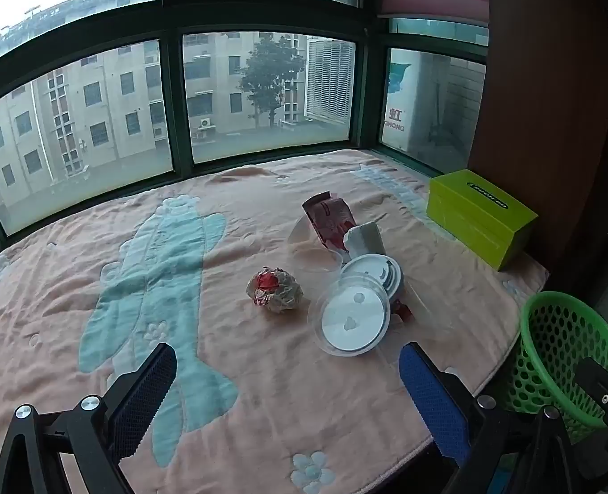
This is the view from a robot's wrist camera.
Can you see a crumpled paper ball? Yes
How far from the camera would you say the surface at (194, 342) is? No need to be exact. Say it as you would aloud. Eleven inches
From the camera, how far is the surface at (168, 269)? No need to be exact. Say it as you would aloud. Fifteen inches
Can you see the red wrapper? Yes
